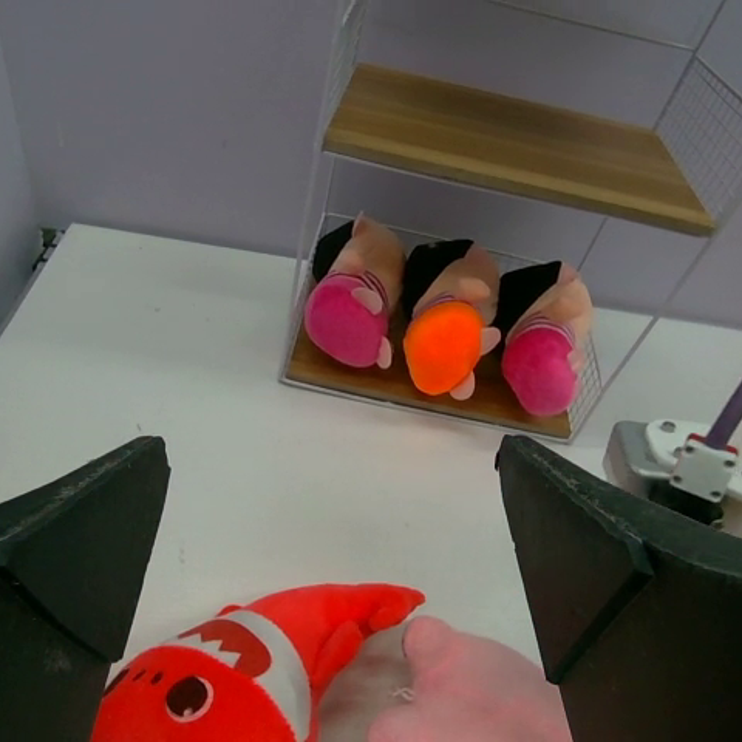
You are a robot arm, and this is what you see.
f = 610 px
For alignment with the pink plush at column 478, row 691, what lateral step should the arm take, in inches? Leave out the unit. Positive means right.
3.0
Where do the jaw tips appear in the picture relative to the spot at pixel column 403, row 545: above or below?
above
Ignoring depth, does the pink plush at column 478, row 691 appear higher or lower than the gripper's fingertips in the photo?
lower
